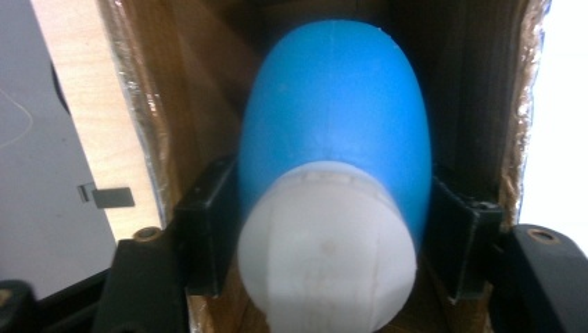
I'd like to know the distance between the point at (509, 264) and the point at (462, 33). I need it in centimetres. 7.3 cm.
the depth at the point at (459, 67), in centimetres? 10.1 cm.
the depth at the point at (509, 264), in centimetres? 6.5 cm.
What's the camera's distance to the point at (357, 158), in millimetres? 71 mm.
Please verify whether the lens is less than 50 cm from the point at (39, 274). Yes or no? No.
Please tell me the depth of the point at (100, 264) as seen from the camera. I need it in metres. 1.150 m.
